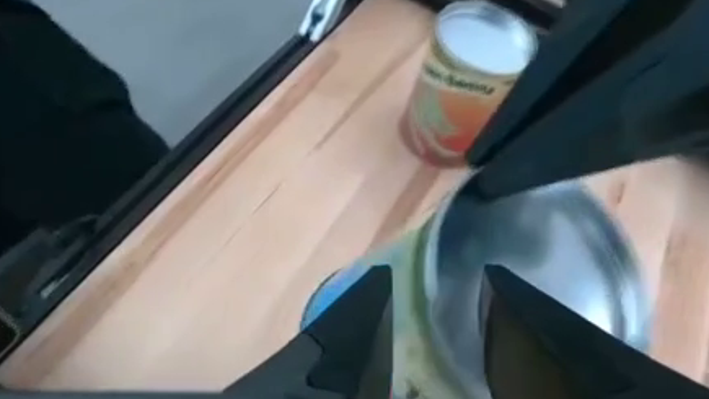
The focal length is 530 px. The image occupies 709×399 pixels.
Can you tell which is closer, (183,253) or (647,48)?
(647,48)

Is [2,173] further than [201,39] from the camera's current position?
No

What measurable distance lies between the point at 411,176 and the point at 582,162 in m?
0.265

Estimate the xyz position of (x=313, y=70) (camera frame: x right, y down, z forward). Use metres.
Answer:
(-0.032, -0.104, 0.430)

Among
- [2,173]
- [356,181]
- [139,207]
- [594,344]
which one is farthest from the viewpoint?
[2,173]

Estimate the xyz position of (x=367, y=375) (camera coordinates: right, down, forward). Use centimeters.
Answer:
(0.2, 2.1, 6.4)

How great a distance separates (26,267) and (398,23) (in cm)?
34.7

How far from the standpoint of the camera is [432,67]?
0.341 m

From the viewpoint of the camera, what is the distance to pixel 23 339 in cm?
29.0

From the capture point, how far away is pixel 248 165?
0.373 m

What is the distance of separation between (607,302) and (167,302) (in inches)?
9.89

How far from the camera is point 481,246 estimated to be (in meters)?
0.136

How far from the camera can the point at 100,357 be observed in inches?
11.51

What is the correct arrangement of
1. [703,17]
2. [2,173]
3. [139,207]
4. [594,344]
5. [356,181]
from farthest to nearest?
[2,173], [356,181], [139,207], [703,17], [594,344]

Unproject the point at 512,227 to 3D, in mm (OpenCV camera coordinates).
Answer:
(43, 8, 141)

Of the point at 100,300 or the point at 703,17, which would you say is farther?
the point at 100,300

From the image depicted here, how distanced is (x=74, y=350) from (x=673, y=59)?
0.306 meters

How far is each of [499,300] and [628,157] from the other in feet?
0.199

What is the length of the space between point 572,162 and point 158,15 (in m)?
1.623

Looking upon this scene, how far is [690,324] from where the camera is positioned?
0.358 m

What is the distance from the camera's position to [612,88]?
115 mm

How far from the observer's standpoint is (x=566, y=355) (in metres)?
0.066

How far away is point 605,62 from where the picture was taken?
126 millimetres
